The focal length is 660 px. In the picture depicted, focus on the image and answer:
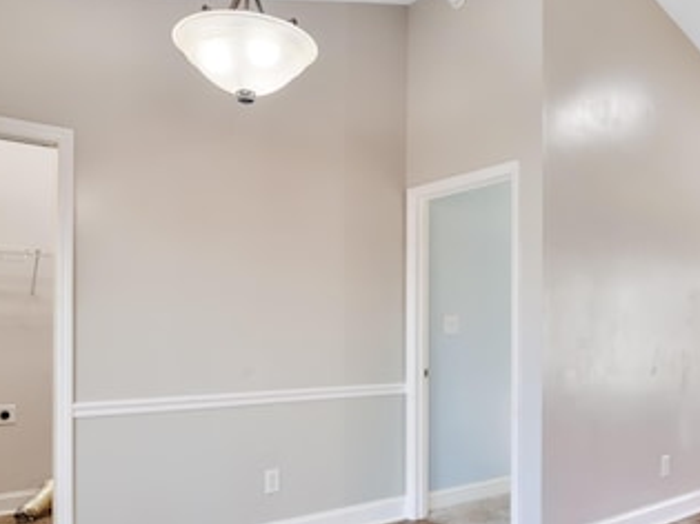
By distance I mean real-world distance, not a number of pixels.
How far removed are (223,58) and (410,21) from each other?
243 centimetres

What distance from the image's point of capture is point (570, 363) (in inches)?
129

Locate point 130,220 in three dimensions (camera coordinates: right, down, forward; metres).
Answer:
(-1.02, -0.18, 3.21)

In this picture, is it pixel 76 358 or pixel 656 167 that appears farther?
pixel 656 167

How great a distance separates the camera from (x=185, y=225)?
334cm

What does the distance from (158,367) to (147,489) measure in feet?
1.91

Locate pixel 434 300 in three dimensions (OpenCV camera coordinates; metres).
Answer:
(0.54, 0.26, 4.17)

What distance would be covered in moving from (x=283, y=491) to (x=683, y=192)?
299 centimetres

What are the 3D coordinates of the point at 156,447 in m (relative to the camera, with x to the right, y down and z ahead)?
(-0.92, 0.90, 3.18)

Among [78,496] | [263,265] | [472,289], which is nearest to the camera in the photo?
[78,496]

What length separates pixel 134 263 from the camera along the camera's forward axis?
3204 millimetres

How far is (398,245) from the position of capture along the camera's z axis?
4.00 metres

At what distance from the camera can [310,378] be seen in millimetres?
3641

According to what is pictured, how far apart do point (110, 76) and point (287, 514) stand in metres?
2.35

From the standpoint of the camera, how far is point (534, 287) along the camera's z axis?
3.21 meters

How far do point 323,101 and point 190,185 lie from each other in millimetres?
936

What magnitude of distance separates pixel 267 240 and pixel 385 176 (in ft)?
2.86

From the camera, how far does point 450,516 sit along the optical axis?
3.93 metres

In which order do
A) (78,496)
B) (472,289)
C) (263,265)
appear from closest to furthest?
(78,496)
(263,265)
(472,289)

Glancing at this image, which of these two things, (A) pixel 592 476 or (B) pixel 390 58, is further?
(B) pixel 390 58

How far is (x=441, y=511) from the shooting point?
159 inches

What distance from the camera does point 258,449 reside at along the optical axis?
3450 millimetres

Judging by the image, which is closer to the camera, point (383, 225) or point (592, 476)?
point (592, 476)
